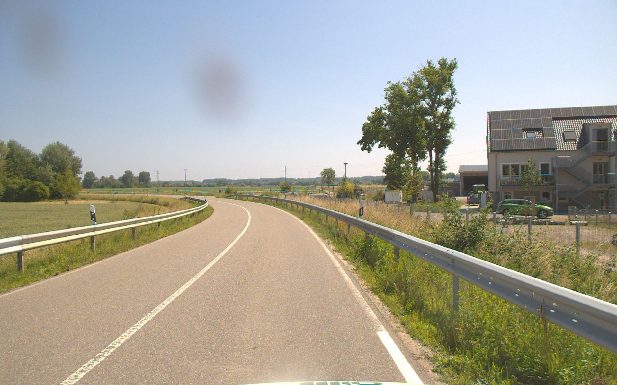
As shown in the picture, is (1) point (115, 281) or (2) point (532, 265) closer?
(1) point (115, 281)

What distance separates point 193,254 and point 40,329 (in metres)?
7.87

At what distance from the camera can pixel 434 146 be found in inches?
2586

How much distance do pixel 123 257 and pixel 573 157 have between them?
161ft

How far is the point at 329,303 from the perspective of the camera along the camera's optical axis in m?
7.36

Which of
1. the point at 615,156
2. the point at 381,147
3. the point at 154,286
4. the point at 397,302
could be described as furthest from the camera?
the point at 381,147

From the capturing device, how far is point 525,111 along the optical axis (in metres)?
57.4

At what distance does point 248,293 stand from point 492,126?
53.3m

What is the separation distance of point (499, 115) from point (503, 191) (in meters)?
8.89

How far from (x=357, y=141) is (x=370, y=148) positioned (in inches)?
81.5

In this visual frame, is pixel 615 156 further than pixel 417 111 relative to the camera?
No

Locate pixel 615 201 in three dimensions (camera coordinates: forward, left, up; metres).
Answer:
(48.24, -28.08, -1.13)

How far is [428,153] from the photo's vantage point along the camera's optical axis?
221 ft

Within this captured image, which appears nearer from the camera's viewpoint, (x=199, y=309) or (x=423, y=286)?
(x=199, y=309)

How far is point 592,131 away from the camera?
185ft

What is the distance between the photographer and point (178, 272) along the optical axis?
1077 centimetres

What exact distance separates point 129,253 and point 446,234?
8981 mm

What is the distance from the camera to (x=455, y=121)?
213ft

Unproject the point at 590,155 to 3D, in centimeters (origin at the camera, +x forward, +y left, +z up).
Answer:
(4908, -2617, 307)

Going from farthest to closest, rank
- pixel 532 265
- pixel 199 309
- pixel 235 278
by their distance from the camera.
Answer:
pixel 532 265 > pixel 235 278 > pixel 199 309

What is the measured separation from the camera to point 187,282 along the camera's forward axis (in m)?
9.41

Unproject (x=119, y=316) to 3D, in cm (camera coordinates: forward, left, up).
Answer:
(677, 254, -159)

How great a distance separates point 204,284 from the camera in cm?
919
